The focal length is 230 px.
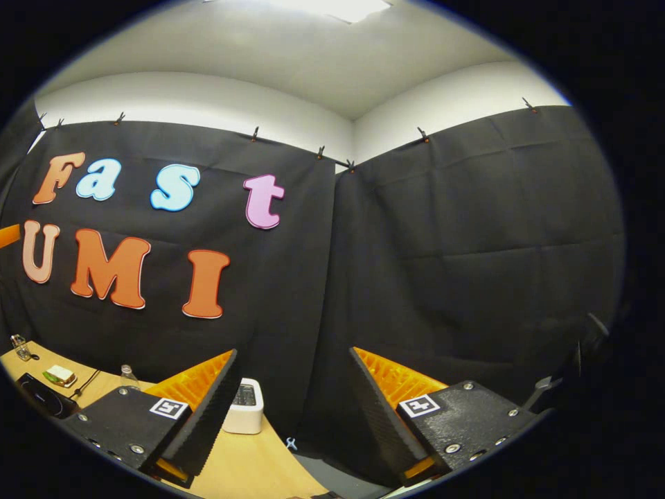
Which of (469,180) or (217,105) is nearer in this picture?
(469,180)

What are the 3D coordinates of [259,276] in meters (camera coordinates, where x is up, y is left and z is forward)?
(-0.136, 0.315, 0.924)

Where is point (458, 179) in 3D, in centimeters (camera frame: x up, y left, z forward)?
(28.6, -47.5, 69.3)

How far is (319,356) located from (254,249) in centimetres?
69.3

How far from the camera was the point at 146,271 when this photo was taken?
64.0cm

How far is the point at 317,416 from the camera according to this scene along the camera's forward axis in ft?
2.783

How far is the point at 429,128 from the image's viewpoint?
143.0cm

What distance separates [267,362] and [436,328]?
0.753 m

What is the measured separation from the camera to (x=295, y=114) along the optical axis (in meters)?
2.081

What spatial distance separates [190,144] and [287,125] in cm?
154.6

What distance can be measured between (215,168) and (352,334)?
1.052 m

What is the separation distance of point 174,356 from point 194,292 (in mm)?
345

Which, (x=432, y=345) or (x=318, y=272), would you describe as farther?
(x=318, y=272)

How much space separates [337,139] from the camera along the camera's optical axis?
2.357 metres

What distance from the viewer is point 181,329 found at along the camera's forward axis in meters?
0.691

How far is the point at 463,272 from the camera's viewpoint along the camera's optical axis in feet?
2.021

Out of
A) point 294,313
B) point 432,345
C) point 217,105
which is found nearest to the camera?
point 432,345

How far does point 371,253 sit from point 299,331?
1.757 feet

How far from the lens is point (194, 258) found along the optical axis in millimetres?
770

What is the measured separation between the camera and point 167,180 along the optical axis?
723 millimetres

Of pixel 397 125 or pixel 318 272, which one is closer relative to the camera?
pixel 318 272

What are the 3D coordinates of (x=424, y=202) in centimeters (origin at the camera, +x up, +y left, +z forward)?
(20.5, -36.8, 80.7)

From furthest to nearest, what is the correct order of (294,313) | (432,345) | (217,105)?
(217,105) → (294,313) → (432,345)
